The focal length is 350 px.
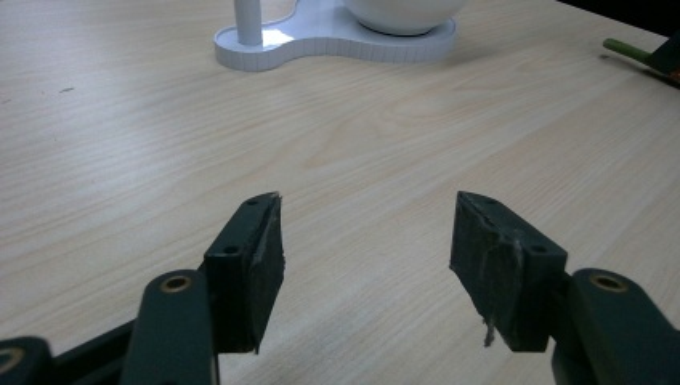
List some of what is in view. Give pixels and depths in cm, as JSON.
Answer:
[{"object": "table", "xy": [121, 145], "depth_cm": 20.1}]

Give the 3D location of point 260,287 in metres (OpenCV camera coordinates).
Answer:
(-0.017, 0.021, 0.077)

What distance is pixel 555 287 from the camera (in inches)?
2.75

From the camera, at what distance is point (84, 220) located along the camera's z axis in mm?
162

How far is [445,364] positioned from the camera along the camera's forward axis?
0.431 ft

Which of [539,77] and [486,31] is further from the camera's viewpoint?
[486,31]

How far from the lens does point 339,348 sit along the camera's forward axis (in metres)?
0.13

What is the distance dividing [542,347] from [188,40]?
337 millimetres

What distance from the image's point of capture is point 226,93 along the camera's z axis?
250mm

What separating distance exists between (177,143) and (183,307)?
169 millimetres

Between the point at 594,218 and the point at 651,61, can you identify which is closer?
the point at 594,218

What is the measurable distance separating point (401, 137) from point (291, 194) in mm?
90

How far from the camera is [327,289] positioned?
5.85 inches

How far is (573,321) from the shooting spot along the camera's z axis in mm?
63

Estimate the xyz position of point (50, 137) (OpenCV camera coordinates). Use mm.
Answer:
(-168, -32, 201)

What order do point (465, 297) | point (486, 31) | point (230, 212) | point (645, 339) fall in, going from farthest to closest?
1. point (486, 31)
2. point (230, 212)
3. point (465, 297)
4. point (645, 339)

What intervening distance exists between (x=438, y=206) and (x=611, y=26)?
0.45 m

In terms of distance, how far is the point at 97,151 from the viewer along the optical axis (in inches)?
7.70
